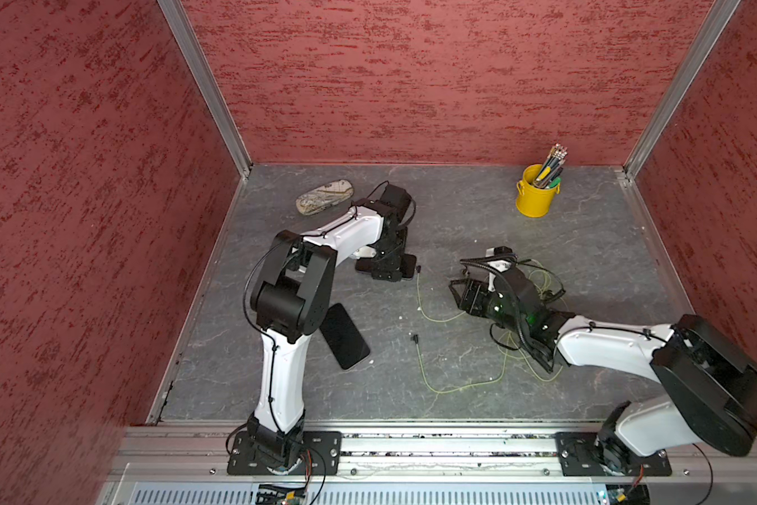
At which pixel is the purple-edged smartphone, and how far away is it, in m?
(351, 347), 0.913 m
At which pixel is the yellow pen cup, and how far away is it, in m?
(534, 201), 1.095 m
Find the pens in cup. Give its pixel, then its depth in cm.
(549, 175), 104.7 cm
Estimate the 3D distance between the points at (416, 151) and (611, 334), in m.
0.81
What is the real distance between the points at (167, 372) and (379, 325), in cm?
48.0
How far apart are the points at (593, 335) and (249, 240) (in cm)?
85.6
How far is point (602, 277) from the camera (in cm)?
100.6
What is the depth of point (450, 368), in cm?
86.4
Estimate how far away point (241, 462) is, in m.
0.74
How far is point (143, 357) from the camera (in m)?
0.82
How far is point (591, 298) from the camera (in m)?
0.97
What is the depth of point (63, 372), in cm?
63.7
